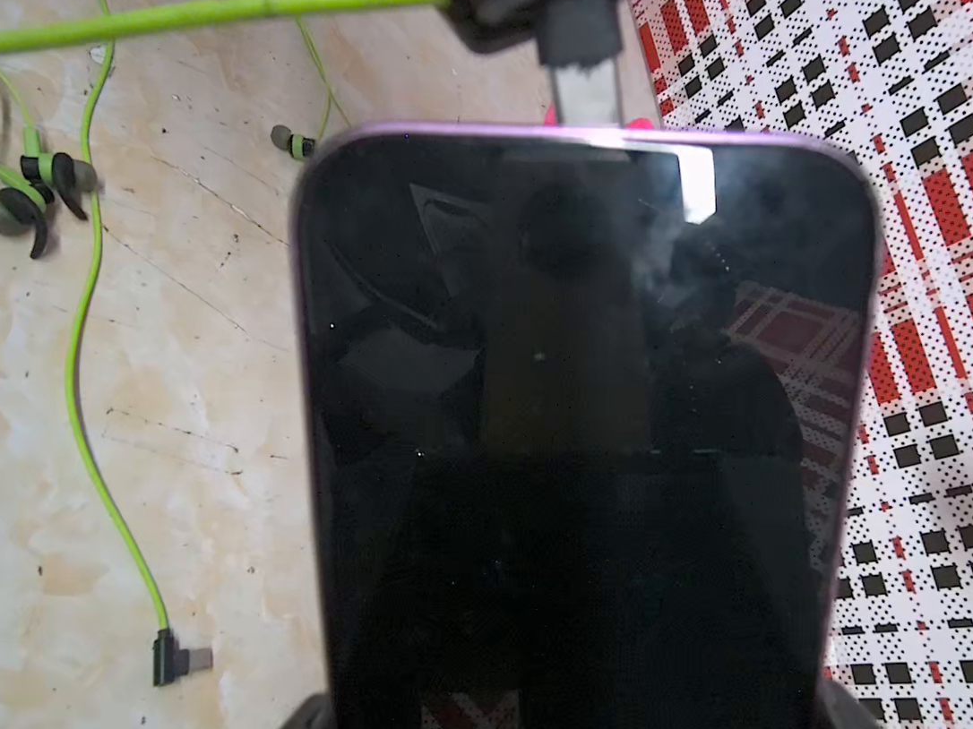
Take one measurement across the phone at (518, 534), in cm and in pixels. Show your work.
True span: about 7.0 cm
Endpoints: (316, 534), (839, 534)
Span in the image = 839 - 316 = 523 px
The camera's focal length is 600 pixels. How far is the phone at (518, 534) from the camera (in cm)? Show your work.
Depth = focal length * true span / span in the image = 600 * 7.0 / 523 = 8.0 cm
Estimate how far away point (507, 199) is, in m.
0.072
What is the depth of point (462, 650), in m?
0.082
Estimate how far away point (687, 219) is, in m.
0.072
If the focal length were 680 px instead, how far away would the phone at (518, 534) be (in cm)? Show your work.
Depth = focal length * true span / span in the image = 680 * 7.0 / 523 = 9.1 cm
